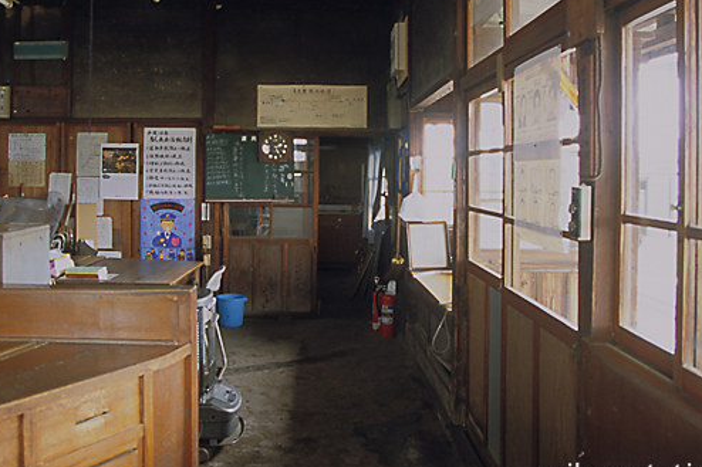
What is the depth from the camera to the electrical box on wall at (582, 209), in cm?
158.5
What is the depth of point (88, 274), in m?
3.508
